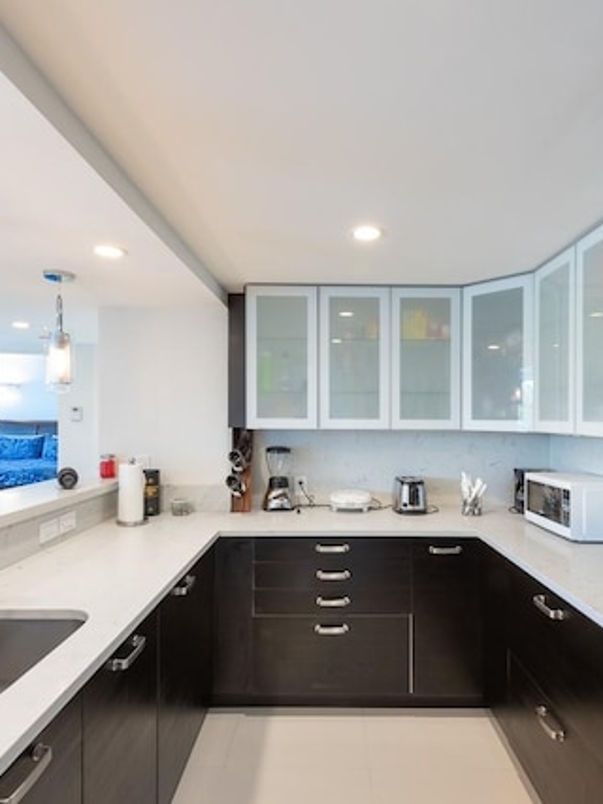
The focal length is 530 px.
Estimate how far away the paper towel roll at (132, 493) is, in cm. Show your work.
Edge pixels: (130, 460), (130, 526)
Real span ≈ 33.2 cm
Span in the image = 526 - 460 = 66 px
Distance = focal length · real span / span in the image = 530 · 33.2 / 66 = 266.6 cm
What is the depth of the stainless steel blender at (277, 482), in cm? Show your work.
Edge pixels: (279, 445), (279, 511)
Real span ≈ 38.4 cm
Span in the image = 511 - 445 = 66 px
Distance = focal length · real span / span in the image = 530 · 38.4 / 66 = 308.4 cm
